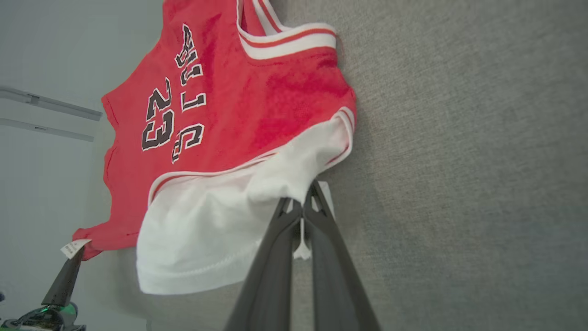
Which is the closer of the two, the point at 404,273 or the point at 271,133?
the point at 404,273

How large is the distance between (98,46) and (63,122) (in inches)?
16.11

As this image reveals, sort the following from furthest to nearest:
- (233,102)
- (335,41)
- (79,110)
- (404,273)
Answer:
(79,110) > (233,102) > (335,41) > (404,273)

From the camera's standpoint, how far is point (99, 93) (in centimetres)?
82.1

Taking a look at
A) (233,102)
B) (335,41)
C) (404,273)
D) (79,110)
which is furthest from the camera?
(79,110)

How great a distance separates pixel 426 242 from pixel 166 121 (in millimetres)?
289

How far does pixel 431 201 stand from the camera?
0.116 m

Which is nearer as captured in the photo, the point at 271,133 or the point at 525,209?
the point at 525,209

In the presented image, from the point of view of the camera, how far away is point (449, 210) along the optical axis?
11.1 centimetres

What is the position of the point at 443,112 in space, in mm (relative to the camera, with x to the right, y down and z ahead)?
(79, -28, 116)

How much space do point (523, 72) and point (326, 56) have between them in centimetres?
10.1

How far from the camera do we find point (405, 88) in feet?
0.415

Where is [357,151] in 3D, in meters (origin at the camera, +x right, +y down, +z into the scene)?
(0.040, -0.009, 0.139)

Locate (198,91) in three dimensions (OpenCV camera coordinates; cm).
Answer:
(-9.5, -7.6, 22.8)

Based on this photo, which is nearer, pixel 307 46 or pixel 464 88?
pixel 464 88

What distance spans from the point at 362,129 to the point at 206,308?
233mm

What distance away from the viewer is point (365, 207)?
5.30 inches

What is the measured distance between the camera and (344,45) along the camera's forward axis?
0.497ft

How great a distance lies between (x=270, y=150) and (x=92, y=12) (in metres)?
0.768

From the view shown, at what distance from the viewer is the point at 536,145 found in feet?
0.309

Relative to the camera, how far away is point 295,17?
178mm

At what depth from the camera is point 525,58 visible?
0.098 m
